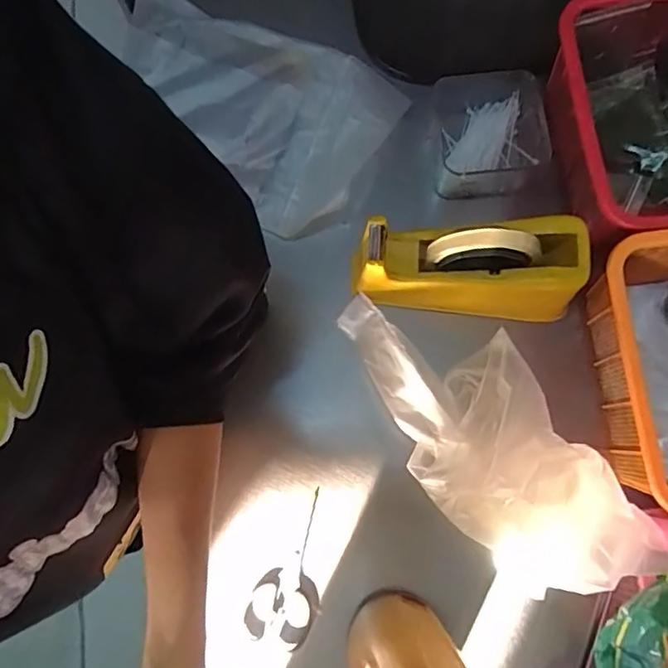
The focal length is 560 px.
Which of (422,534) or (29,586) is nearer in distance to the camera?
(29,586)

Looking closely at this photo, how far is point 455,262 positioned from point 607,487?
205 millimetres

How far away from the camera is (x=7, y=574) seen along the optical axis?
29.7 centimetres

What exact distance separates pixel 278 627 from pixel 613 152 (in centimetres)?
54.9

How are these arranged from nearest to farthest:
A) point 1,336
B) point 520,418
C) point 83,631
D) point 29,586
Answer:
point 1,336
point 29,586
point 520,418
point 83,631

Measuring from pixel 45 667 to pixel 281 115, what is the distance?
1362 millimetres

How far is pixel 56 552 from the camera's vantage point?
32.4 cm

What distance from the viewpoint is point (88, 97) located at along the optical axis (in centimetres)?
21.7

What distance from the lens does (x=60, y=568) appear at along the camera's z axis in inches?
13.33

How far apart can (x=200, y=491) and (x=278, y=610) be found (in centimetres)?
18.5

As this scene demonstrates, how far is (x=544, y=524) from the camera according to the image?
427mm

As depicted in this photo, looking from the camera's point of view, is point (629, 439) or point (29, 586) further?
point (629, 439)

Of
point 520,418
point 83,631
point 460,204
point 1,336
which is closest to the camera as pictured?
point 1,336

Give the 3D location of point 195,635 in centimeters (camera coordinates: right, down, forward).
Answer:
(-8.3, 18.1, 33.8)

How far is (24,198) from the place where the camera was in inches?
8.27

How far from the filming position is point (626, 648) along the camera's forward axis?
0.425m

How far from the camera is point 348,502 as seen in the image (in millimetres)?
510

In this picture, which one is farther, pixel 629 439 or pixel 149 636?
pixel 629 439

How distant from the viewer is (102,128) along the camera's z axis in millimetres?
226

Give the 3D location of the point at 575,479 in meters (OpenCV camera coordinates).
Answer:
(0.170, 0.102, 0.395)

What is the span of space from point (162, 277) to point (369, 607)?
1.113ft

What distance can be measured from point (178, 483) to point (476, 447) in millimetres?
221

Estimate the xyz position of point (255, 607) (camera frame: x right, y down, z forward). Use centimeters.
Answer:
(-6.8, 23.6, 48.5)
